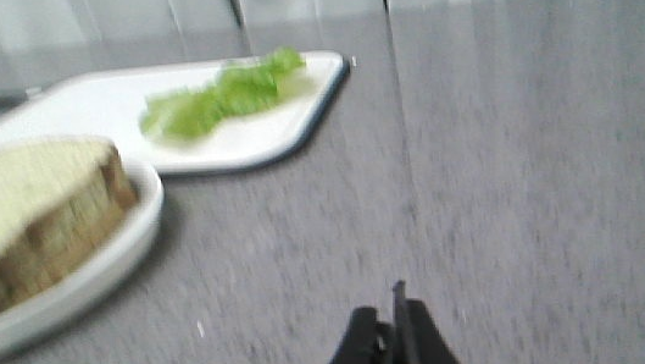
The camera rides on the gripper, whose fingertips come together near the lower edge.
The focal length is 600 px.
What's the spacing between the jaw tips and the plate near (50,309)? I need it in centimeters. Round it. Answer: 21 cm
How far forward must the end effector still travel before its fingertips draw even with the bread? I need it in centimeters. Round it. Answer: 19 cm
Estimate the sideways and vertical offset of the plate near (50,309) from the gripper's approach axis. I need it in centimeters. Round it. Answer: Left: 15 cm and down: 7 cm
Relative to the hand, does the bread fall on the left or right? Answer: Left
